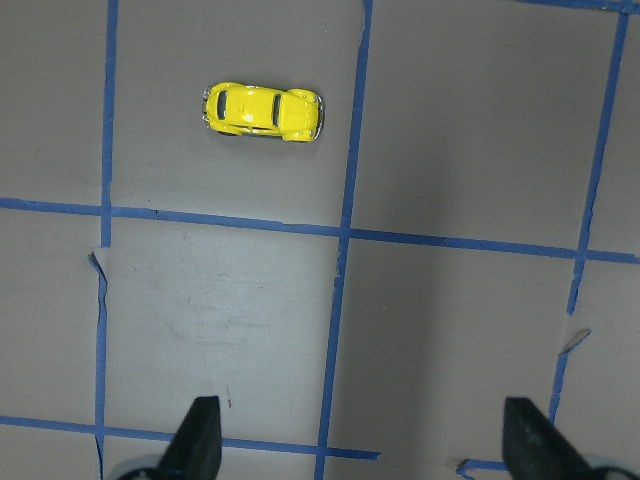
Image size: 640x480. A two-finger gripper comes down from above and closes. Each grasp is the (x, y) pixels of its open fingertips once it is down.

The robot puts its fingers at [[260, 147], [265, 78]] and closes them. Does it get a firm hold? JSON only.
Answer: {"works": true}

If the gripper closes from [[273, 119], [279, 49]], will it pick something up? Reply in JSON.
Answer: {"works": false, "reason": "finger_hits_object"}

